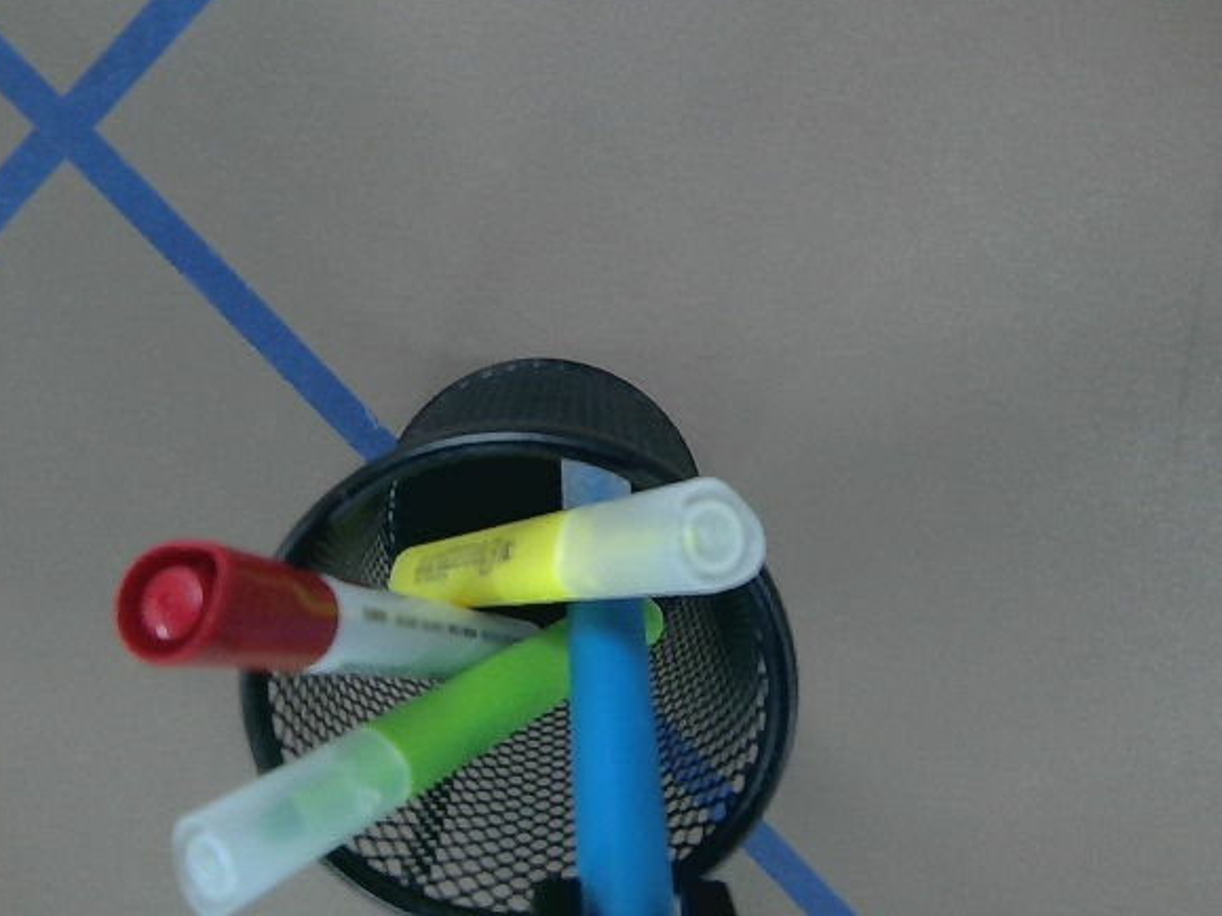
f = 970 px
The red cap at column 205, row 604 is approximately 1.5 cm in width.
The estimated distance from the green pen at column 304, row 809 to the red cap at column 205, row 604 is 4.5 cm.
